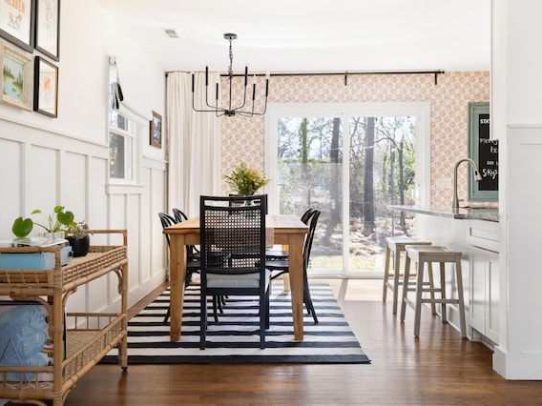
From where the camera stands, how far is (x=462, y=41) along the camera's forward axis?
4.87 m

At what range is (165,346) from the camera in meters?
3.27

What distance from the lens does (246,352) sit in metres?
3.17

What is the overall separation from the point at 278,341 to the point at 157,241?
106 inches

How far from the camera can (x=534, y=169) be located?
2724mm

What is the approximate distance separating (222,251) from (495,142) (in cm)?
417

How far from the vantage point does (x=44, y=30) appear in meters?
2.89

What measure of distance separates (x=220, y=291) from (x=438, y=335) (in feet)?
5.36

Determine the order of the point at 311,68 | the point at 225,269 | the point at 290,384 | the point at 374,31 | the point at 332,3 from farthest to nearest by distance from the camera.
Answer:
the point at 311,68, the point at 374,31, the point at 332,3, the point at 225,269, the point at 290,384

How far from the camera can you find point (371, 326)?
3.83m

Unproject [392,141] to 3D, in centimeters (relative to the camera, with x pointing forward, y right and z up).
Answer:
(617, 154, 78)

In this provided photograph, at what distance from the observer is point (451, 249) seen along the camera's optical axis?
154 inches

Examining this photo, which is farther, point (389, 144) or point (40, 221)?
point (389, 144)

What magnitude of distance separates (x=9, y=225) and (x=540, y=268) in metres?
2.88

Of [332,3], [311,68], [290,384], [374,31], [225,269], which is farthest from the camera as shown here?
[311,68]

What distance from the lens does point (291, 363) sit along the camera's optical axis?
2956 mm

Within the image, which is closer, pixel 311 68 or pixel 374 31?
pixel 374 31

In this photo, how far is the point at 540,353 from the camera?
107 inches

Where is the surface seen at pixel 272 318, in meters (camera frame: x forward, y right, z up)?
(4.01, 0.01, -0.95)

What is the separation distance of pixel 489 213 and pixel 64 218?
277 centimetres

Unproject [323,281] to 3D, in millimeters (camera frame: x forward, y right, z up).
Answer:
(5879, 626, -949)

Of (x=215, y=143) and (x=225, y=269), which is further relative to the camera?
(x=215, y=143)

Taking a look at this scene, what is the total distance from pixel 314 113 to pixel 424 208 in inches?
86.6
